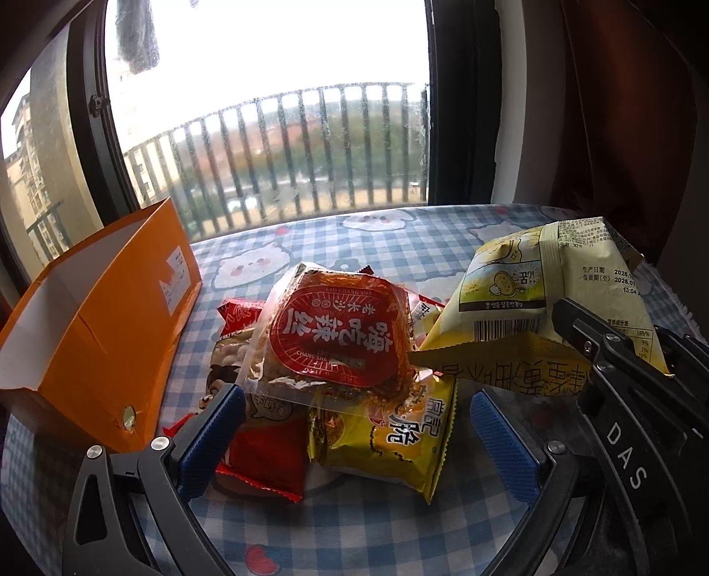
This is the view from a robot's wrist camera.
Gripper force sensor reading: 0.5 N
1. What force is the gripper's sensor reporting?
The gripper's force sensor is reporting 0.5 N.
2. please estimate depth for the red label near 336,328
Looks like 6.0 in.
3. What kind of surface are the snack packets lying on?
A table with a checked cloth
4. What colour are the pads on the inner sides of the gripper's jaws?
The pads on the gripper's jaws are blue.
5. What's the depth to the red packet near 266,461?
It's about 5.0 in away.
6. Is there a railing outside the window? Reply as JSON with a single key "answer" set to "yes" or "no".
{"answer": "yes"}
